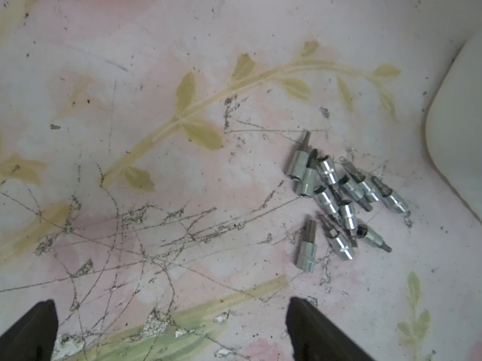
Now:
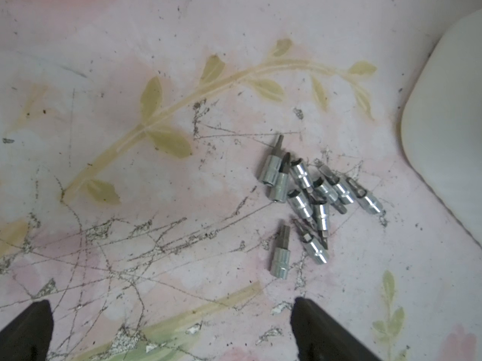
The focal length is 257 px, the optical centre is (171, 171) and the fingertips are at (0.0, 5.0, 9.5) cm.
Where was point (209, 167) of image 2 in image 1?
[238, 160]
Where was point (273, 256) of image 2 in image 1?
[300, 250]
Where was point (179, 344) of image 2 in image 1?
[207, 332]
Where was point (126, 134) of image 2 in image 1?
[162, 125]
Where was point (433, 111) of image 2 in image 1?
[459, 112]
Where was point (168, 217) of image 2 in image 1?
[199, 206]
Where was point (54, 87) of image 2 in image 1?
[98, 79]
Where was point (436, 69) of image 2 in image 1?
[462, 74]
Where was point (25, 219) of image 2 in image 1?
[68, 201]
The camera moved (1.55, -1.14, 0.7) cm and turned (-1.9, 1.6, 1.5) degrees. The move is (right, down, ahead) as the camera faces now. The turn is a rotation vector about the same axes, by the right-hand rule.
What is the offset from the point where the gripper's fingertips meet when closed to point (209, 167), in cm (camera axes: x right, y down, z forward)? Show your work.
In image 1: (238, 160)
Lens distortion: small
Without the rotation = (238, 160) rotated by (1.9, -1.6, -1.5) degrees = (230, 150)
Parallax in x = 230 - 209 = 21 px
Pixels from centre = 230 - 171 = 59 px
Depth = (focal length * move right - pixels from centre * move ahead) / parallax = (257 * 1.55 - 59 * 0.7) / 21 = (398.35 - 41.3) / 21 = 357.05 / 21 = 17.0 cm
Right of the camera = (x - centre x) * depth / focal length = (209 - 171) * 17.0 / 257 = 2.5 cm
Down from the camera = (y - centre y) * depth / focal length = (167 - 171) * 17.0 / 257 = -0.3 cm
From the fingertips = (right, down, depth) - fingertips = (2.5, -0.3, 17.0) - (0.0, 5.0, 9.5) = (2.5, -5.3, 7.5) cm
Between the fingers? no
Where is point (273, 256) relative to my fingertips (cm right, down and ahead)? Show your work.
In image 1: (300, 250)
Lens distortion: small
Without the rotation = (300, 250) rotated by (1.9, -1.6, -1.5) degrees = (292, 237)
Parallax in x = 292 - 273 = 19 px
Pixels from centre = 292 - 171 = 121 px
Depth = (focal length * move right - pixels from centre * move ahead) / parallax = (257 * 1.55 - 121 * 0.7) / 19 = (398.35 - 84.7) / 19 = 313.65 / 19 = 16.5 cm
Right of the camera ≈ 6.6 cm
Down from the camera ≈ 5.2 cm
From the fingertips = (right, down, depth) - fingertips = (6.6, 5.2, 16.5) - (0.0, 5.0, 9.5) = (6.6, 0.2, 7.0) cm
Between the fingers? no
